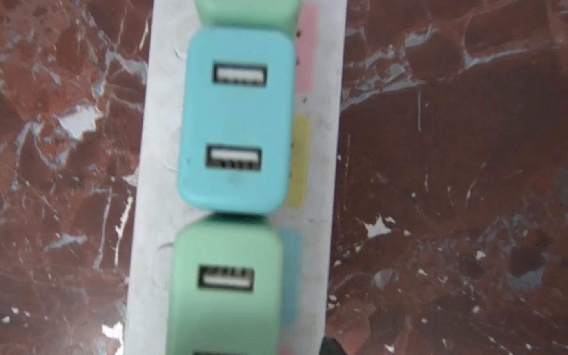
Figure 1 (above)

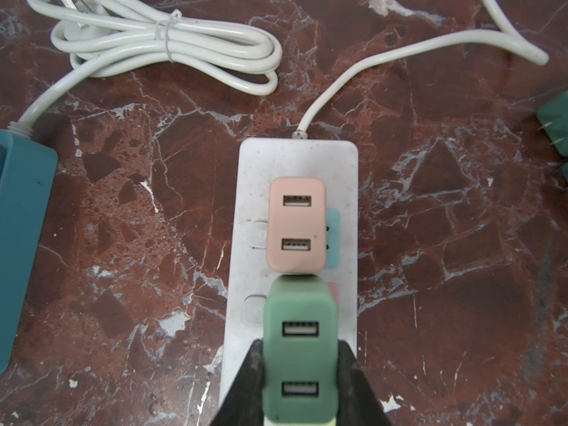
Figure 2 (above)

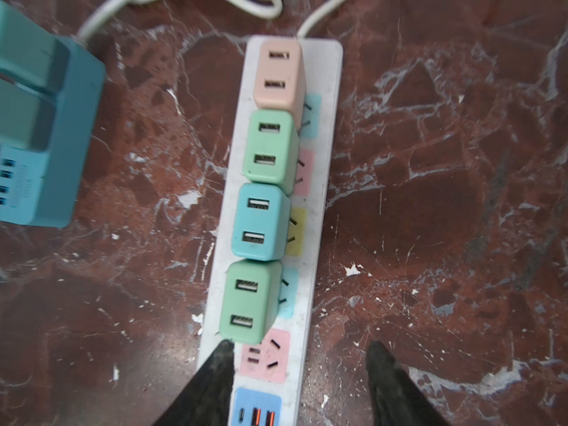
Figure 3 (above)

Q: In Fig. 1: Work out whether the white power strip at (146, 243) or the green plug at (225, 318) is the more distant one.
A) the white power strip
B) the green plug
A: A
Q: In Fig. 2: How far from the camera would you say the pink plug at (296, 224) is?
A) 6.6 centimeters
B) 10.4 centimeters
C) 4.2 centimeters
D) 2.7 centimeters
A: B
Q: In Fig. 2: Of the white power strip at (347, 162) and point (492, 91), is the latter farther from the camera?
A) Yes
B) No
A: A
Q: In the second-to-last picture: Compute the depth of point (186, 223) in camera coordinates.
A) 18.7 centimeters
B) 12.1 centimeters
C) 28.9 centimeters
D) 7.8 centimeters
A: A
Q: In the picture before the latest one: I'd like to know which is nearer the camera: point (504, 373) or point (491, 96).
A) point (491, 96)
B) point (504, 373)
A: B
